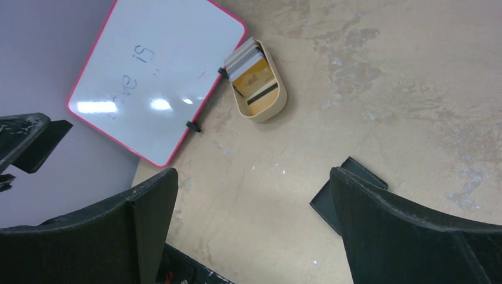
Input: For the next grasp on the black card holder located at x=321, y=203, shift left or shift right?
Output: That's right.
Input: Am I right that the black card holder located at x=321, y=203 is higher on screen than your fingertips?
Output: No.
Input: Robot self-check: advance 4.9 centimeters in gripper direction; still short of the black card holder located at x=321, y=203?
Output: Yes
